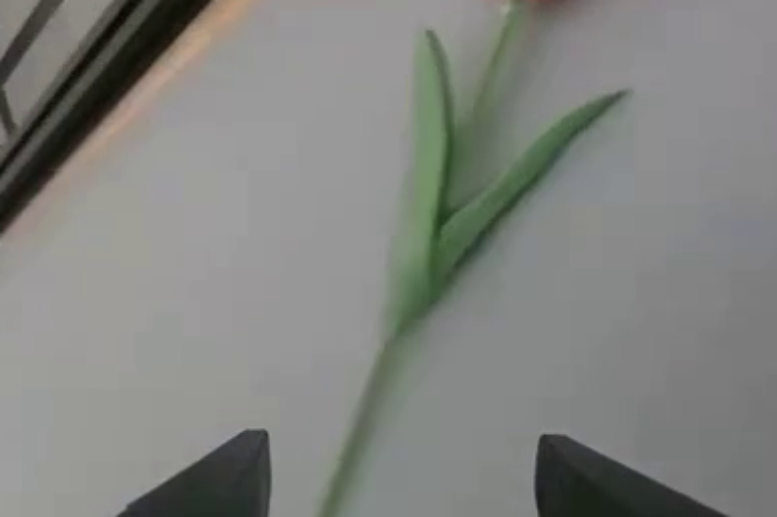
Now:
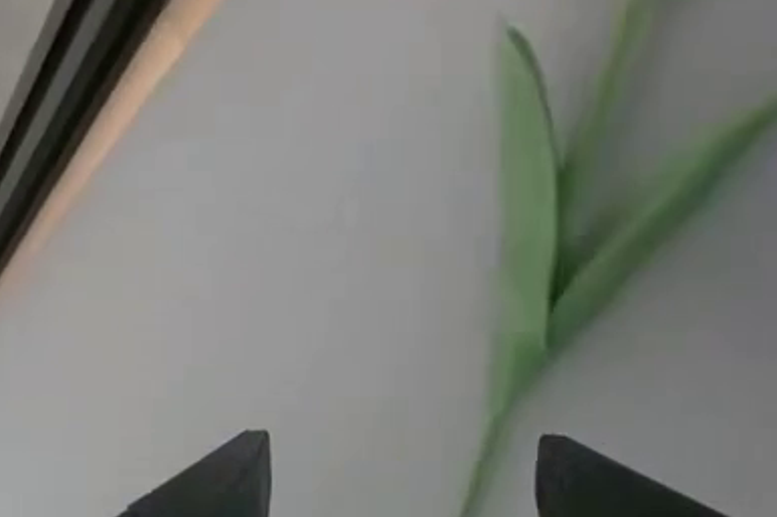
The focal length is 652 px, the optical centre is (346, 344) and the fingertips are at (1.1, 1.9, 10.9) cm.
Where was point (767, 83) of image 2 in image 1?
[591, 90]
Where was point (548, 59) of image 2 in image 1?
[453, 52]
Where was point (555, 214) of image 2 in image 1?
[441, 173]
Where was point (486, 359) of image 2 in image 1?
[384, 292]
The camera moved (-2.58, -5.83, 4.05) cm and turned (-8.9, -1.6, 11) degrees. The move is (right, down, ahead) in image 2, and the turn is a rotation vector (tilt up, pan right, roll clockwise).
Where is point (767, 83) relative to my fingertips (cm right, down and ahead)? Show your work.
Match in image 1: (591, 90)
Lens distortion: small
With the camera's turn undone = (591, 90) rotated by (8.9, 1.6, -11) degrees = (565, -88)
Shift in x = 565 - 767 = -202 px
Pixels from centre = 565 - 346 = 219 px
Depth = (focal length · move right - pixels from centre · move ahead) / shift = (652 · (-2.58) - 219 · 4.05) / (-202) = (-1682.16 - 886.95) / (-202) = -2569.11 / (-202) = 12.7 cm
Right of the camera ≈ 8.3 cm
Down from the camera ≈ -5.2 cm
Offset = (right, down, depth) - fingertips = (8.3, -5.2, 12.7) - (1.1, 1.9, 10.9) = (7.2, -7.1, 1.8) cm
Is that point where the fingertips would close? no
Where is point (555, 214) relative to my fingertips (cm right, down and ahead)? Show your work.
Match in image 1: (441, 173)
Lens distortion: small
With the camera's turn undone = (441, 173) rotated by (8.9, 1.6, -11) degrees = (419, 41)
Shift in y = 41 - 214 = -173 px
Pixels from centre = 41 - 344 = -303 px
Depth = (focal length · move down - pixels from centre · move ahead) / shift = (652 · (-5.83) - (-303) · 4.05) / (-173) = (-3801.16 - (-1227.15)) / (-173) = -2574.01 / (-173) = 14.9 cm
Right of the camera = (x - centre x) · depth / focal length = (555 - 346) · 14.9 / 652 = 4.8 cm
Down from the camera = (y - centre y) · depth / focal length = (214 - 344) · 14.9 / 652 = -3.0 cm
Offset = (right, down, depth) - fingertips = (4.8, -3.0, 14.9) - (1.1, 1.9, 10.9) = (3.7, -4.9, 4.0) cm
Is that point where the fingertips would close? no
